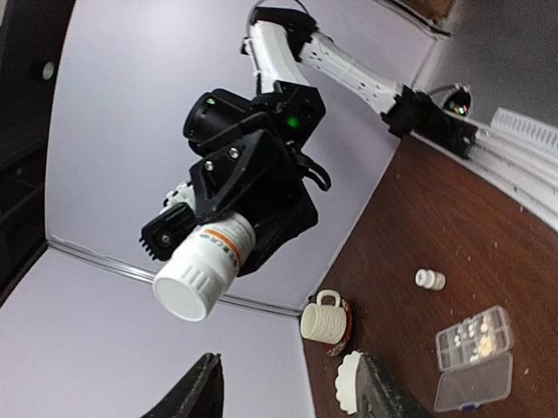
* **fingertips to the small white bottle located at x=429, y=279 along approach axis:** 30 cm
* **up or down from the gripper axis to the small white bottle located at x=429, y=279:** down
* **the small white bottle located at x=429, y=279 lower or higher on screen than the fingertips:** higher
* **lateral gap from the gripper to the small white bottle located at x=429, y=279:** 23 cm right
